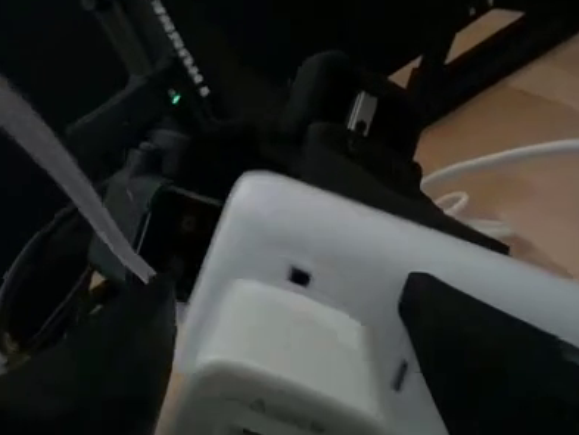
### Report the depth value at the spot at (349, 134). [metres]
0.19 metres

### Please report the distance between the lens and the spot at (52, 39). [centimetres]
106 centimetres

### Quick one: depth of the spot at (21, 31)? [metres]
1.05 metres

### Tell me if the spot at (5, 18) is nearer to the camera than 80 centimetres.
no

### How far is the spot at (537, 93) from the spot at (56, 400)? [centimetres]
58 centimetres

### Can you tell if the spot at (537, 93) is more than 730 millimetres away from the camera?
no

